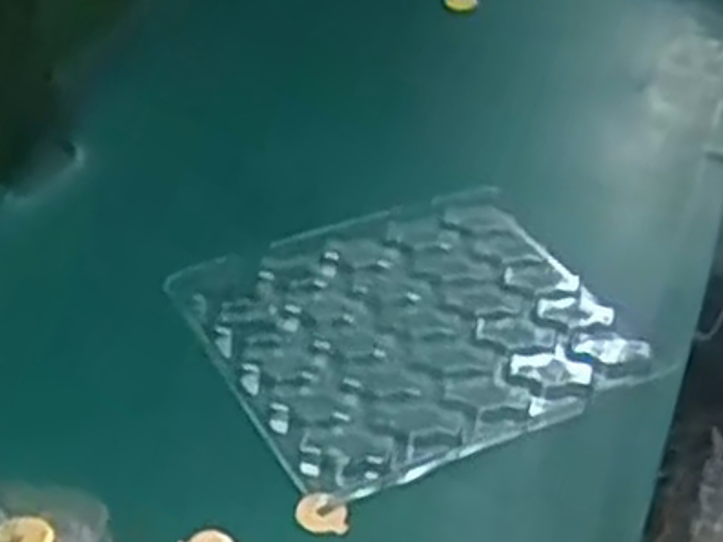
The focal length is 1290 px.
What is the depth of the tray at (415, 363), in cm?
54.1
